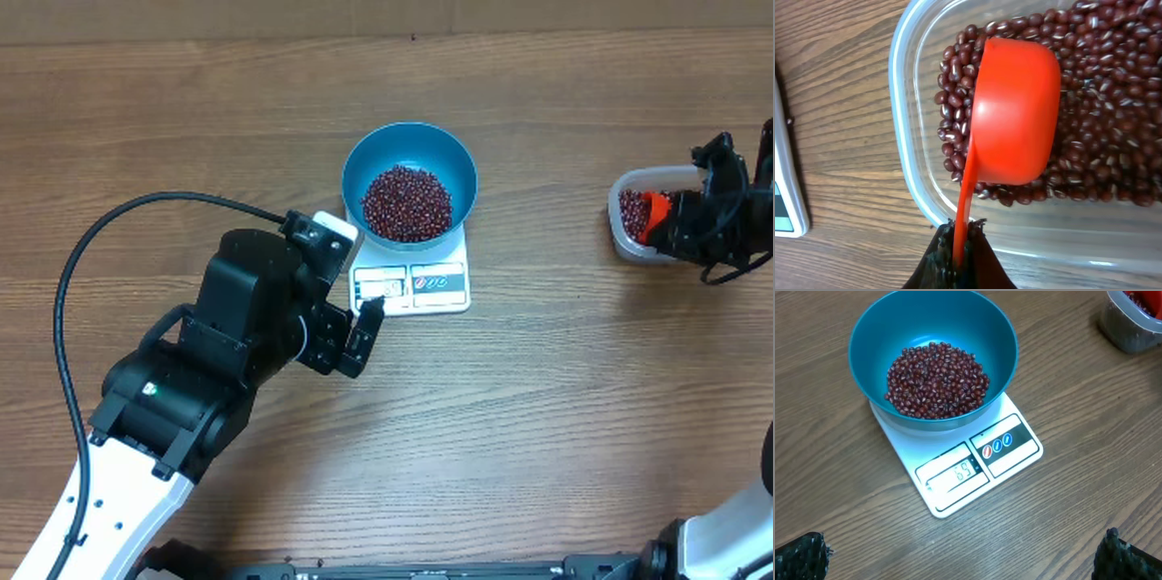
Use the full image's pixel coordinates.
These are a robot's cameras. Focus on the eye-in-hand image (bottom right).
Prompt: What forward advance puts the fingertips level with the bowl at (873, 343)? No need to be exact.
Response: 26 centimeters

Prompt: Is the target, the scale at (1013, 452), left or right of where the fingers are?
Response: right

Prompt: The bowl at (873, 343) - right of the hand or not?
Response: no

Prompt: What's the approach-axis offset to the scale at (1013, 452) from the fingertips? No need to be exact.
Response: 23 centimeters

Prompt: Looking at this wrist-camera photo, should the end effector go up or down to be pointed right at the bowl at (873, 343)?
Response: up

